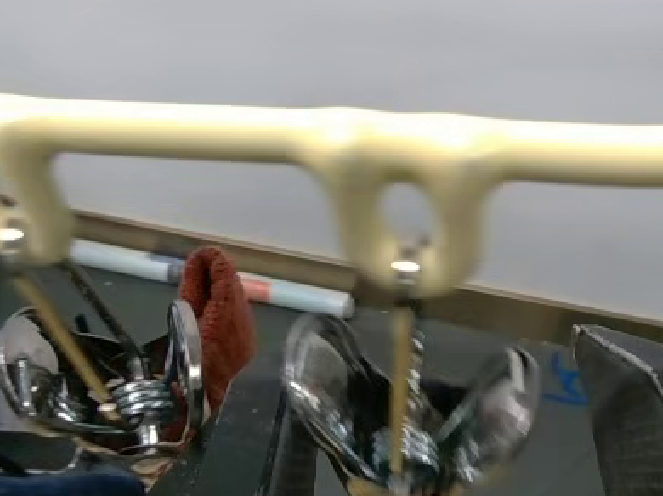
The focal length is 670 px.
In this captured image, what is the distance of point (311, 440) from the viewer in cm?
8.5

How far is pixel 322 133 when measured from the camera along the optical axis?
79mm

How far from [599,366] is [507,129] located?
0.116 feet

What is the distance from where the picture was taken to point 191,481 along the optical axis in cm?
6.8

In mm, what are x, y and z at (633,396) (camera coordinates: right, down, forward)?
(38, 19, 79)

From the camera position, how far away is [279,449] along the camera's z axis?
0.072 metres

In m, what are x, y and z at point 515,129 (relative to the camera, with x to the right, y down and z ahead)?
(0.023, -0.015, 0.082)

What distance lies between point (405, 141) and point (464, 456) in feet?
0.156

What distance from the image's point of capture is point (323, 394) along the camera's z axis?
0.085 meters

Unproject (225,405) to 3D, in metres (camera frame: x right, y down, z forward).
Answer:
(-0.012, 0.019, 0.079)

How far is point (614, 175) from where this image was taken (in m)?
0.085

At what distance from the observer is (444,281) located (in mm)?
96

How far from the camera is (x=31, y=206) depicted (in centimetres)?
9.5

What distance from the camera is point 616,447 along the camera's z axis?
0.083 metres
